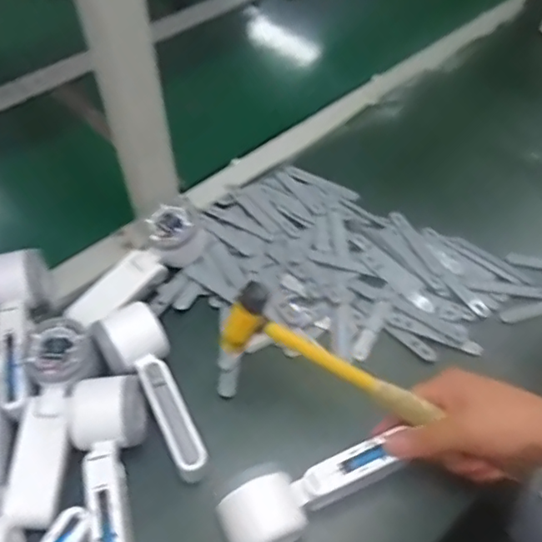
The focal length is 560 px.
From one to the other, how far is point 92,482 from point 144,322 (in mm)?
140

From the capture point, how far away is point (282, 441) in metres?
0.50

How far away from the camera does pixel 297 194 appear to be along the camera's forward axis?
0.66 metres

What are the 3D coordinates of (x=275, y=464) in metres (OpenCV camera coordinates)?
(0.004, 0.168, 0.489)

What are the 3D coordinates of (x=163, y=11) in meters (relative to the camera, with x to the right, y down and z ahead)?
(-0.211, -0.507, 1.102)

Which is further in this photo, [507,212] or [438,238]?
[507,212]

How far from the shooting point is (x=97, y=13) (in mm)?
443

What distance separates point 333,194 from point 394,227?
0.272 ft

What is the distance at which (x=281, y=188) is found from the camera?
0.66 m

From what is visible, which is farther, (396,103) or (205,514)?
(396,103)

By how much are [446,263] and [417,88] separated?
0.29 meters

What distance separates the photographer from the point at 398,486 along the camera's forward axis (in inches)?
18.03

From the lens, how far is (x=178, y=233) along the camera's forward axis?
1.876 feet

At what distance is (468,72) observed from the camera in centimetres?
81.9

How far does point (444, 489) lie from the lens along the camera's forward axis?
454mm

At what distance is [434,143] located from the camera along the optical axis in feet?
2.49

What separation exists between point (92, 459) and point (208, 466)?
9.6 centimetres

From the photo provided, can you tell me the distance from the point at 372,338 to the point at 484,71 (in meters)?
0.51

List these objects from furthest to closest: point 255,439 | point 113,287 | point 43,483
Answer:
1. point 113,287
2. point 255,439
3. point 43,483

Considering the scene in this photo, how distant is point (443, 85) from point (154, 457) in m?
0.61

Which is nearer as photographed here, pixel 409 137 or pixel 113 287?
pixel 113 287

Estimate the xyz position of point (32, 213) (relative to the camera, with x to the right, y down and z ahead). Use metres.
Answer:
(-0.355, -0.086, 0.842)

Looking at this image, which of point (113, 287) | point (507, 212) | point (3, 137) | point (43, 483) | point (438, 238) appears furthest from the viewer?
point (3, 137)
